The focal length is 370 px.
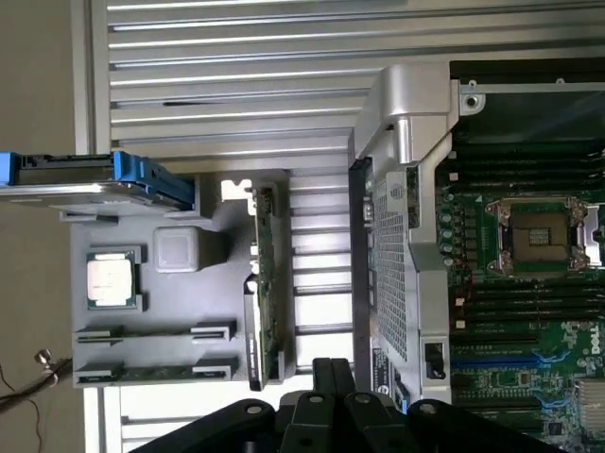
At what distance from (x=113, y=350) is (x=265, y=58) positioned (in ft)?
1.087

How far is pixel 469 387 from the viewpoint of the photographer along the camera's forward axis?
0.351m

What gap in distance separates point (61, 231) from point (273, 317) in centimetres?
119.4

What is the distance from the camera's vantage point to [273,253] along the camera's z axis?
340mm

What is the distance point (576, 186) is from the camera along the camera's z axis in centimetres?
35.7

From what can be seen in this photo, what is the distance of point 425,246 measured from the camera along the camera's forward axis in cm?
21.7

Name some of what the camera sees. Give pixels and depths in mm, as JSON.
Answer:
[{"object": "loose processor", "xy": [110, 279], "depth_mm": 352}, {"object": "upright green expansion card", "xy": [265, 283], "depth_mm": 302}, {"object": "ram", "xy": [151, 372], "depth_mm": 361}, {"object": "grey parts tray", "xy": [212, 311], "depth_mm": 365}]

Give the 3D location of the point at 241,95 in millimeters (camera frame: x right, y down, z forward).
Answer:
(-62, -140, 383)

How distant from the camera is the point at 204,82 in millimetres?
383

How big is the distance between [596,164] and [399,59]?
216 mm

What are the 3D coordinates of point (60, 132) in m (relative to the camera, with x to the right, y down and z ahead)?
(-0.820, -0.334, 1.248)

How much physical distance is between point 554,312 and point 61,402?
142.6cm

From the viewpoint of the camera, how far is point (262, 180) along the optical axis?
372mm

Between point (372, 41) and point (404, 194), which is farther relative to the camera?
point (372, 41)

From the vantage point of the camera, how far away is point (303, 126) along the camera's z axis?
1.250 feet

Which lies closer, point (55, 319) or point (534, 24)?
point (534, 24)

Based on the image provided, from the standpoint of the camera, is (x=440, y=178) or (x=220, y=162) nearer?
(x=440, y=178)

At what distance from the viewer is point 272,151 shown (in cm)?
38.0
